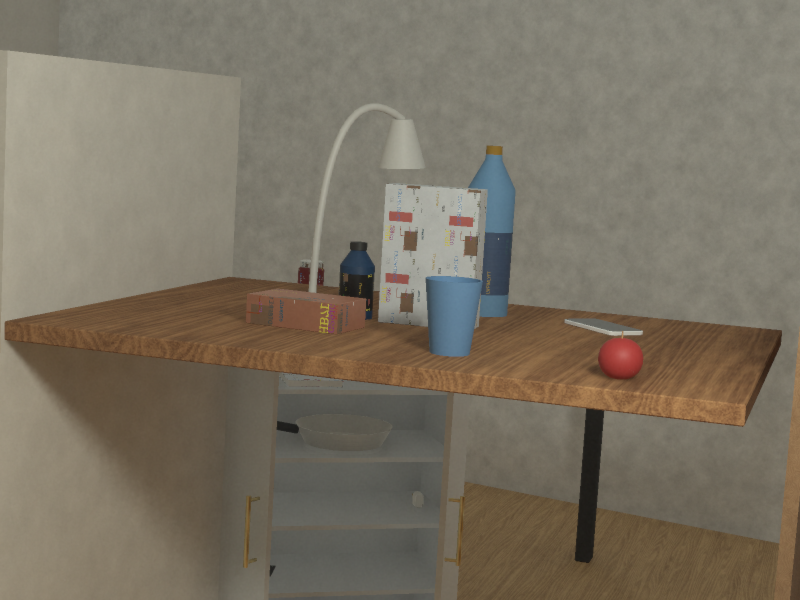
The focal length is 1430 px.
From the lens, the phone at <603, 327> is about 2.5 metres away.
The z-distance from the camera to the box at <306, 311> is 2.3 metres.
Along the camera's viewing axis, the bottle at <358, 275> is 2.5 metres out.
